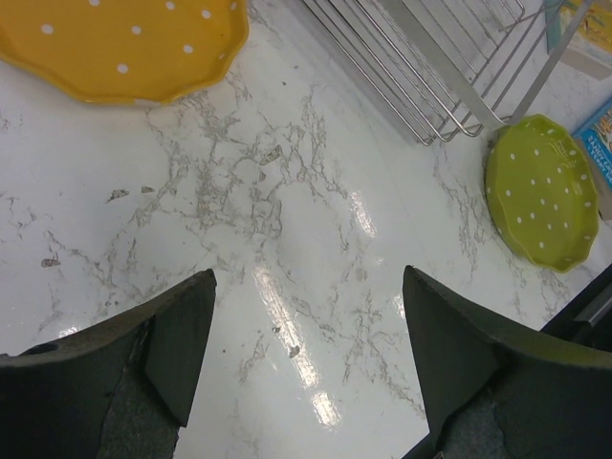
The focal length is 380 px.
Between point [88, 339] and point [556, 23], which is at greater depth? point [556, 23]
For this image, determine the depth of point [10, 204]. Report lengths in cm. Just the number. 24.2
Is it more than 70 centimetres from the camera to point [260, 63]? No.
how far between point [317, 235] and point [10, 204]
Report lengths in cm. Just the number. 22.4
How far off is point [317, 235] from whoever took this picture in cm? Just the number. 33.4
